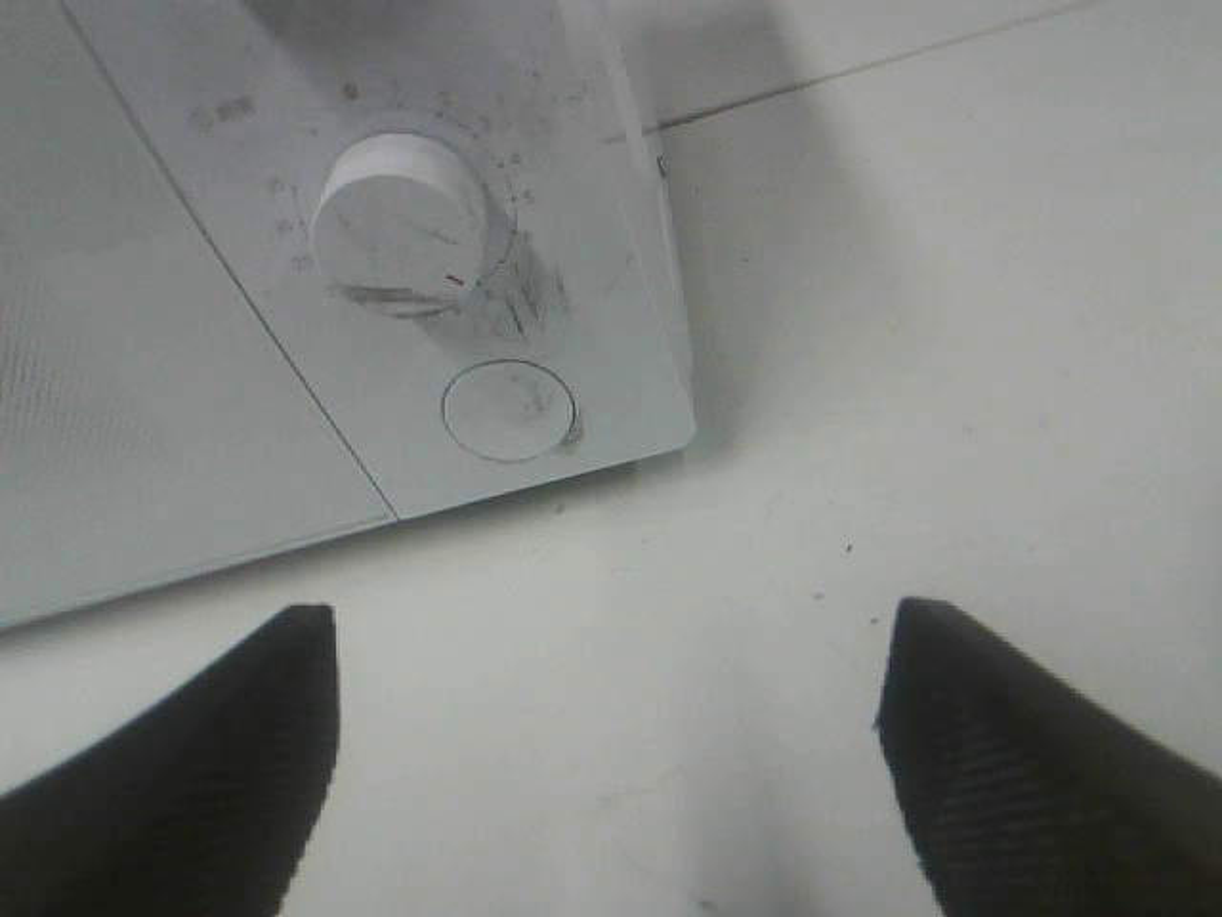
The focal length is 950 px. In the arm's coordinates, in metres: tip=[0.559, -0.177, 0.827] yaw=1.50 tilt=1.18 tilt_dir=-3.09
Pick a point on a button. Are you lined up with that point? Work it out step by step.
Button: at (506, 411)
Going straight down, the gripper lands: below the picture
Offset right in the picture ≈ -0.044 m
Offset up in the picture ≈ 0.123 m
Picture right, in the arm's axes = (cos(yaw), sin(yaw)) = (cos(1.50), sin(1.50)) = (0.071, 0.997)
Picture up, in the arm's axes = (-sin(yaw), cos(yaw)) = (-0.997, 0.071)
Move = offset right × picture right + offset up × picture up = -0.044 × (0.071, 0.997) + 0.123 × (-0.997, 0.071) = (-0.126, -0.035) m
Target = tip + move = (0.559, -0.177) + (-0.126, -0.035) = (0.433, -0.212) m
Distance to move = √((-0.126)² + (-0.035)²) = 0.131 m
Lined up (within 0.02 m)? 0.131 ≥ 0.02, so no
